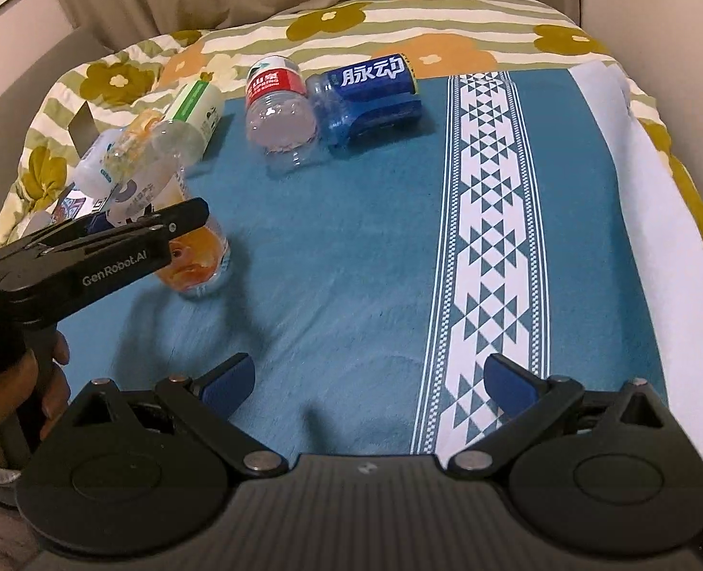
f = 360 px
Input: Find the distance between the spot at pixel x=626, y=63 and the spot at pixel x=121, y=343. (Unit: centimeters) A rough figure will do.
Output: about 119 cm
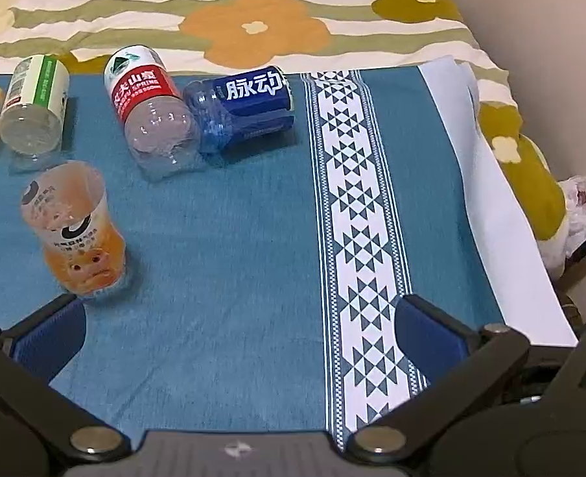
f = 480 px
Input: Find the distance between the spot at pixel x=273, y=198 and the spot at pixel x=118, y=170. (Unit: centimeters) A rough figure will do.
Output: about 14 cm
